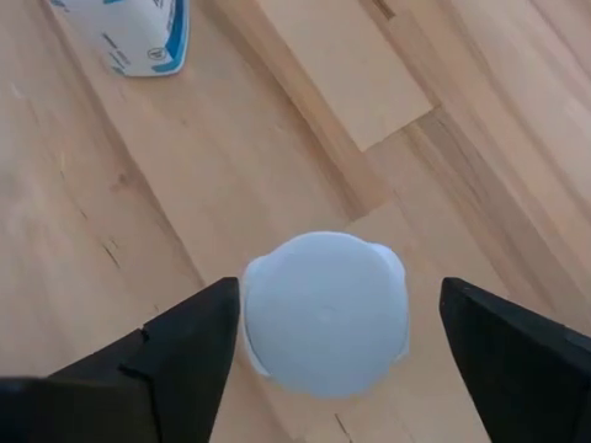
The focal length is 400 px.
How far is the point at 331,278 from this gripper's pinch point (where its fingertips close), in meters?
0.015

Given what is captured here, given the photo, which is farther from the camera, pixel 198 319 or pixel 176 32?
pixel 176 32

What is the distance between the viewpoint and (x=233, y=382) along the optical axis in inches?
6.84

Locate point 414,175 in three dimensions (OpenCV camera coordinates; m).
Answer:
(0.055, -0.021, 0.184)

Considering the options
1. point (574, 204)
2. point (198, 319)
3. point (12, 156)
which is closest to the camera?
point (198, 319)

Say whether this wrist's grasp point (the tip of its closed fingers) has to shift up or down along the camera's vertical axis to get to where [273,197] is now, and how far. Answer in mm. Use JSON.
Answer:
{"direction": "up", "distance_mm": 30}

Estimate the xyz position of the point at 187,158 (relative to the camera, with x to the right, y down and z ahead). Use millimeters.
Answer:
(-51, -30, 193)

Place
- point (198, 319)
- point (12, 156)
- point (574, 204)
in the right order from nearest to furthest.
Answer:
1. point (198, 319)
2. point (574, 204)
3. point (12, 156)

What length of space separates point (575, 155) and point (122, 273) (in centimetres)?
21.5

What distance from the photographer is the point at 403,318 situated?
97 mm

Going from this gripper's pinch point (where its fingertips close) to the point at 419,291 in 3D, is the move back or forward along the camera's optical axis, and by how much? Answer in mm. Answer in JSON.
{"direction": "forward", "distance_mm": 66}

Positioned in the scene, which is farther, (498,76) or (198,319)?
(498,76)

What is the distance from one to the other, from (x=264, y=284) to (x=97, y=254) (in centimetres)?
12.4

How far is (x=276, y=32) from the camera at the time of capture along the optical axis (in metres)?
0.201

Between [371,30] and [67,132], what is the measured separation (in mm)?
159

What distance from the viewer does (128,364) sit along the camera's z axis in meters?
0.061

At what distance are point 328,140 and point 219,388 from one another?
12.9 centimetres

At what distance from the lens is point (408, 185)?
0.601 feet

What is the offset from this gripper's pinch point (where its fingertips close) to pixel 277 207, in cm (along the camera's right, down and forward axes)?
(-2.2, -2.6, 7.7)

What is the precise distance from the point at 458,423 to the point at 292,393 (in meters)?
0.070

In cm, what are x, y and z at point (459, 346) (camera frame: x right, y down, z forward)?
(4.0, 3.0, 9.5)

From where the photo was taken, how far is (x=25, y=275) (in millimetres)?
189

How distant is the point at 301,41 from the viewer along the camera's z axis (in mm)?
200

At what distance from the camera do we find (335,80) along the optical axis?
195mm

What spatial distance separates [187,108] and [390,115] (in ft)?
0.322

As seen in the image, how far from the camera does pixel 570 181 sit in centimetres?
17.8
